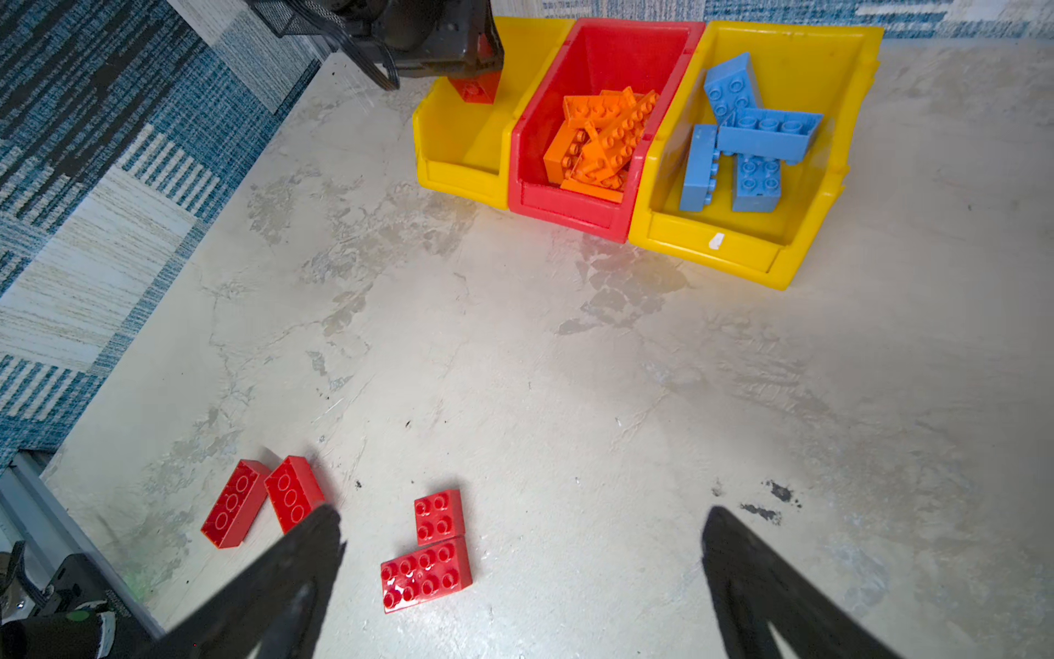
How wide does the hand have to open to take the small glossy red brick at pixel column 437, row 509?
=> About 36 mm.
Camera distance of the yellow bin at pixel column 814, row 65?
=> About 289 mm.
